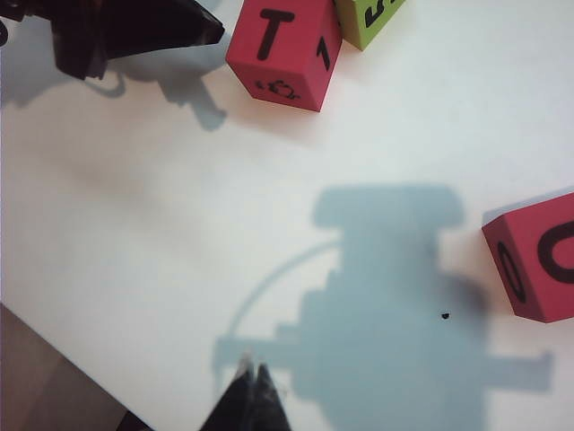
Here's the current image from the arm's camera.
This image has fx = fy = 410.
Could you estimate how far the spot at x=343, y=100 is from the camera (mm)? 263 mm
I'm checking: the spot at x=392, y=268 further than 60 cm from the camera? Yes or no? No
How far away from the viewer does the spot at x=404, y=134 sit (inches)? 9.8 in
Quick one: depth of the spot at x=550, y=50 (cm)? 23.7 cm
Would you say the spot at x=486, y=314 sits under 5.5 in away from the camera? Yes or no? No
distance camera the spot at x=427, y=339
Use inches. 8.9 in
